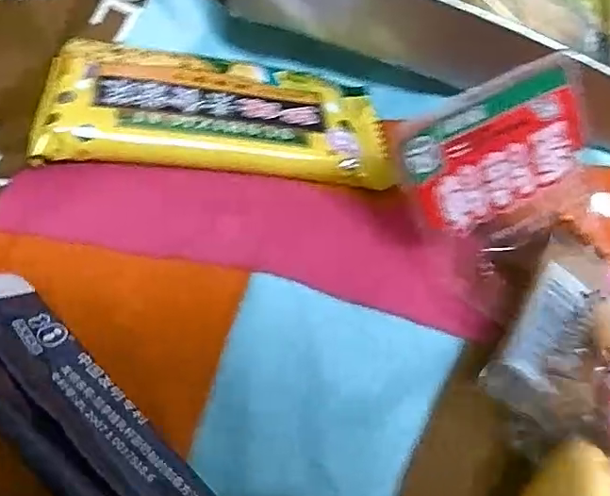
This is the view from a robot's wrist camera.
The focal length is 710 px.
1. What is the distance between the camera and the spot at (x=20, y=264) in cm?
17.7 cm
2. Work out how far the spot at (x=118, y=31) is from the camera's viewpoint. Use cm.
23.7 cm
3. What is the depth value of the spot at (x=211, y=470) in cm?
16.6 cm
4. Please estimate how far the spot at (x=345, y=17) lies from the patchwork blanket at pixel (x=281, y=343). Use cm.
11.0 cm
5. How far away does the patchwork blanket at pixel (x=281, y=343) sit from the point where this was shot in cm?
18.4 cm
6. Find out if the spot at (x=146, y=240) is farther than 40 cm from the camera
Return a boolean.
False
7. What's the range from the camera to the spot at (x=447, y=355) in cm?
19.5 cm
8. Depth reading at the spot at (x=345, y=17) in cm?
22.3 cm
